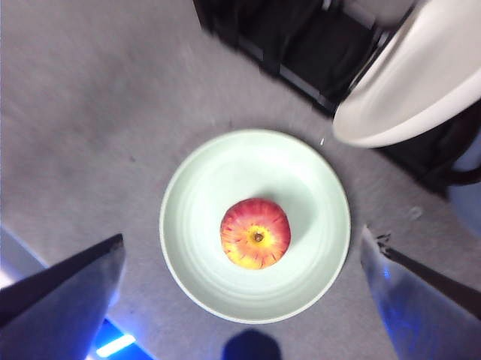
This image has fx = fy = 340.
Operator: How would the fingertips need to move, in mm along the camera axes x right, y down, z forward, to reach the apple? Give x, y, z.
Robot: (7, 17, 179)
